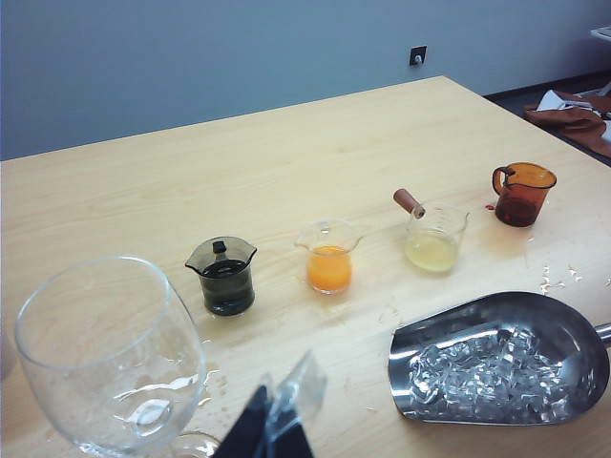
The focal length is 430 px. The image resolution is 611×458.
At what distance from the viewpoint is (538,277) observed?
0.480 metres

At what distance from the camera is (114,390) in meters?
0.190

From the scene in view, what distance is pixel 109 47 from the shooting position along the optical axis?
1.475 metres

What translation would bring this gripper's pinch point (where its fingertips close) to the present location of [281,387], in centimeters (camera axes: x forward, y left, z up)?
(28.3, 1.9, -10.0)

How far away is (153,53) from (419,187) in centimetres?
131.8

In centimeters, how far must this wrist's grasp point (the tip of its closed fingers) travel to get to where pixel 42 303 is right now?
14.9

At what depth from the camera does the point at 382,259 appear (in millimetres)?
503

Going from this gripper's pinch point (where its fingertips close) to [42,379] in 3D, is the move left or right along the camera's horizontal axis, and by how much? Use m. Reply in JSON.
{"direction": "left", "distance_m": 0.101}

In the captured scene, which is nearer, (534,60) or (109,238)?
(109,238)

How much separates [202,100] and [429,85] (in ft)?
3.684

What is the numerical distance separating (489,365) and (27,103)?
1.654m

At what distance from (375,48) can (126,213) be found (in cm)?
177.0

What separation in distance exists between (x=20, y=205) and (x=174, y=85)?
120.9 cm

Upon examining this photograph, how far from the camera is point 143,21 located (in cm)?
147.9

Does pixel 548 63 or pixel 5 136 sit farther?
pixel 548 63

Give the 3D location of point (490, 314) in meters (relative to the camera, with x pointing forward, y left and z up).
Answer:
(0.389, -0.158, -0.075)

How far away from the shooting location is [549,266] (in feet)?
1.613

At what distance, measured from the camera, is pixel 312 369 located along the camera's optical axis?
0.391m

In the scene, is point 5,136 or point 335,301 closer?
point 335,301

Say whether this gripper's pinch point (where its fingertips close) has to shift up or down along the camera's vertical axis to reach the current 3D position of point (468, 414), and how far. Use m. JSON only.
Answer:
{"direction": "down", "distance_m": 0.106}

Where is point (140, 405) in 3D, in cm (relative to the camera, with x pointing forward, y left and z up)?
(20.2, 8.0, -8.1)

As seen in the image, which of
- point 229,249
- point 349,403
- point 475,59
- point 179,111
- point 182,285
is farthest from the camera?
point 475,59

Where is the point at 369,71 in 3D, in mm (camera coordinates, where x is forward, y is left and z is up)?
(2097, -272, 769)

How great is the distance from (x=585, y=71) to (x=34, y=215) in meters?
3.438

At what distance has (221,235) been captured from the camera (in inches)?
21.05

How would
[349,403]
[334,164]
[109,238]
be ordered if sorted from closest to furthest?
[349,403], [109,238], [334,164]

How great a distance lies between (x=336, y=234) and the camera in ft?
1.516
